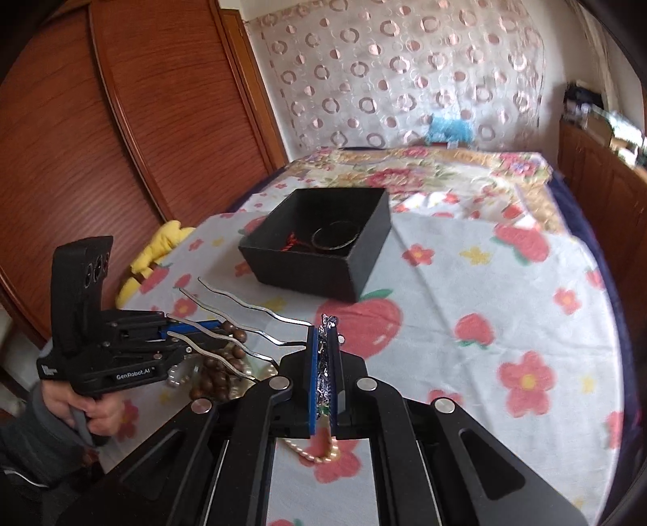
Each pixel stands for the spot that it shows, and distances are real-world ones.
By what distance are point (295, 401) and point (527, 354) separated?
0.614 feet

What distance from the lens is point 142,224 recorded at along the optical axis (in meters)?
0.777

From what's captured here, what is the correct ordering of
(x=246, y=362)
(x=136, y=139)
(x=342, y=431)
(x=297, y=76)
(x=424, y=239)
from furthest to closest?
(x=297, y=76) → (x=136, y=139) → (x=424, y=239) → (x=246, y=362) → (x=342, y=431)

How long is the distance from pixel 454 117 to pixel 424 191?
121.5 cm

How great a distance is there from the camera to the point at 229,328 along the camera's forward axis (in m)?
0.215

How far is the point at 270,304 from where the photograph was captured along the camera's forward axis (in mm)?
263

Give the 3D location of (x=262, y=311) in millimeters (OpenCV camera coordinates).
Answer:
(-63, 41, 257)

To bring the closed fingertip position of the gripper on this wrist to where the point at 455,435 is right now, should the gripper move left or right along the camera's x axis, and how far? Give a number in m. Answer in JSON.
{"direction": "right", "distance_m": 0.035}

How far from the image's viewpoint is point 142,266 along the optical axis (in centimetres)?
58.1

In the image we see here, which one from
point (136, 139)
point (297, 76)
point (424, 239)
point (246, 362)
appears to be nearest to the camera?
point (246, 362)

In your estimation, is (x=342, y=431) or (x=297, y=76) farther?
(x=297, y=76)

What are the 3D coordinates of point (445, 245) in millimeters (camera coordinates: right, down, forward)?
(137, -30, 254)

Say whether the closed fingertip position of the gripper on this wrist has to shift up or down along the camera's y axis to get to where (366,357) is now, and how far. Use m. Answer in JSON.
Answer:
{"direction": "down", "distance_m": 0.031}

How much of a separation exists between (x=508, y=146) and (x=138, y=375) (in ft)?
7.316

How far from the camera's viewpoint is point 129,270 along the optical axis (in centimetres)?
58.6

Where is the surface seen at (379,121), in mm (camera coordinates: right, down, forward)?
(465, -1226, 1724)

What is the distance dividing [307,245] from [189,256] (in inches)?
9.31

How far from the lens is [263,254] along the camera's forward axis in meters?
0.240

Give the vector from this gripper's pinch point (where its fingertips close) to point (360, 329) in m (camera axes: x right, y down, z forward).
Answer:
(0.032, 0.013, 0.082)

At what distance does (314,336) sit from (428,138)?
6.591 feet

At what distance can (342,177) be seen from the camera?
1.154 meters

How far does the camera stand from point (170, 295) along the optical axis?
329mm

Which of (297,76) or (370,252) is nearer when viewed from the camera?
(370,252)

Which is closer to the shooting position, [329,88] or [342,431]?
[342,431]

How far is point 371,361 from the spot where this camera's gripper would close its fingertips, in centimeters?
7.6

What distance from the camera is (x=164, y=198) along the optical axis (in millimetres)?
816

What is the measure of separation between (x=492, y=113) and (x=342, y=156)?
1.268 meters
